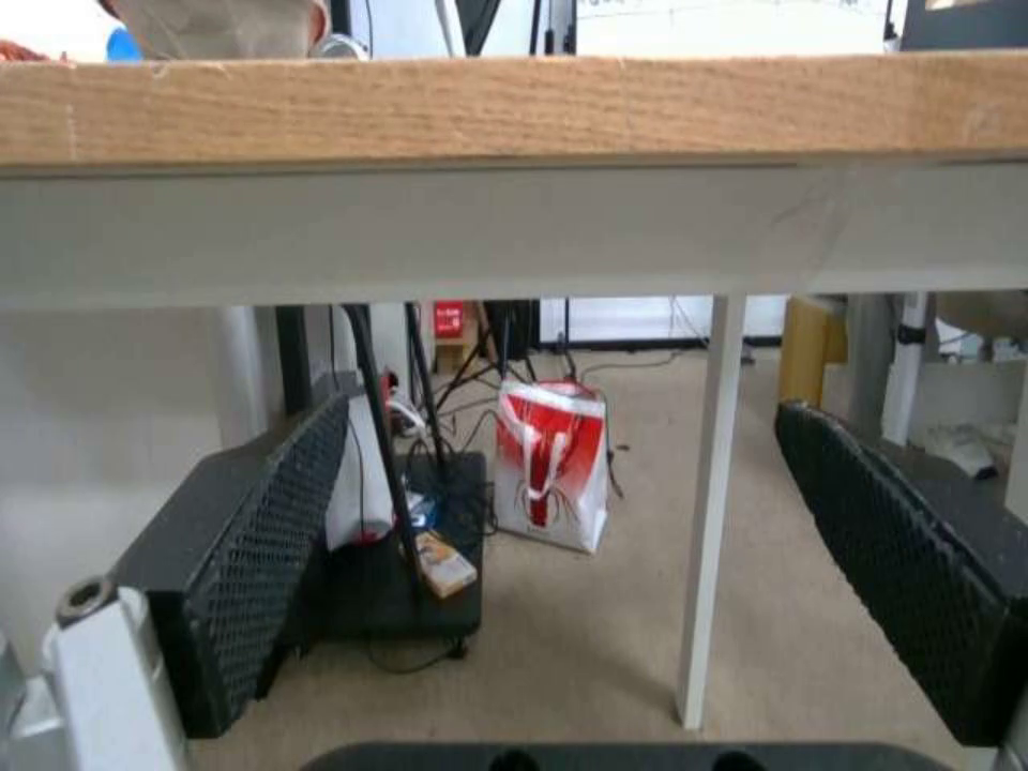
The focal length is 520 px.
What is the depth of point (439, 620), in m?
1.040
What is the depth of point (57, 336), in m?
0.814
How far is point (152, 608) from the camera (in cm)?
6.5
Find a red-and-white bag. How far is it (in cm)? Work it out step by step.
Location: (552, 426)
Edges: (495, 467), (606, 467)
Span in the image = 606 - 495 = 111 px
Physical span ≈ 29.6 cm
Distance = focal length × physical span / span in the image = 520 × 29.6 / 111 = 138.7 cm
